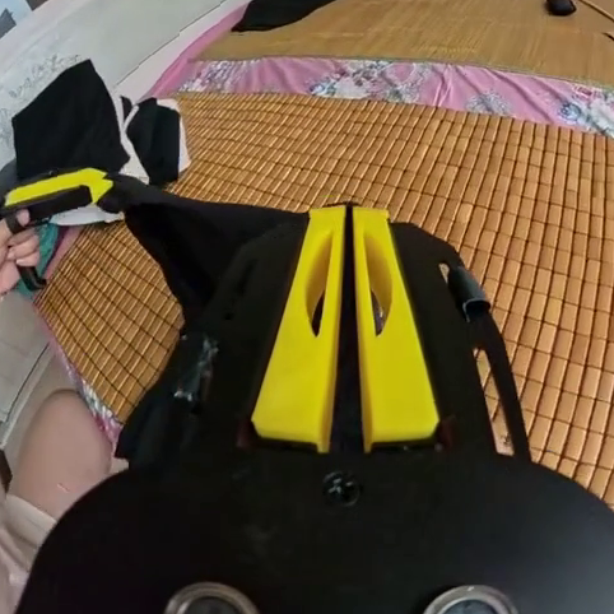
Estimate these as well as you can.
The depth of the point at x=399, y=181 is 56 cm.
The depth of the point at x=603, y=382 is 34 cm.
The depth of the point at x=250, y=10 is 108 cm.
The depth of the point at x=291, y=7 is 101 cm.
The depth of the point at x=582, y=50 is 52 cm.
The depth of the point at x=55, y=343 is 70 cm.
